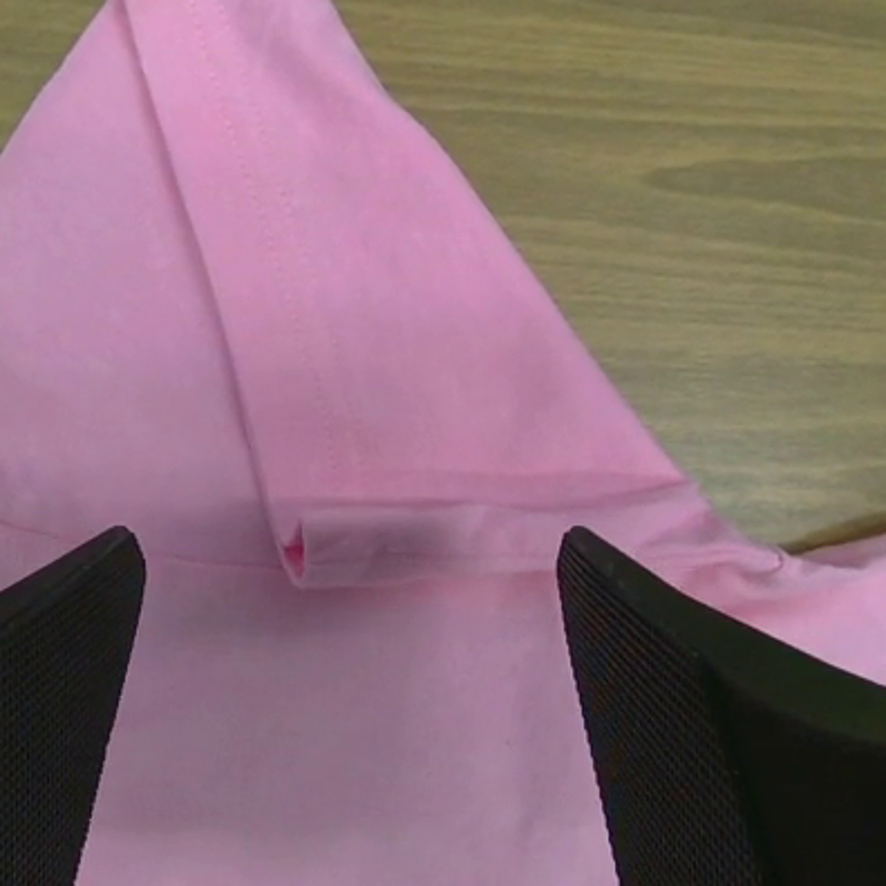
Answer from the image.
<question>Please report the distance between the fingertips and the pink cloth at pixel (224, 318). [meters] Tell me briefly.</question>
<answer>It measures 0.066 m.</answer>
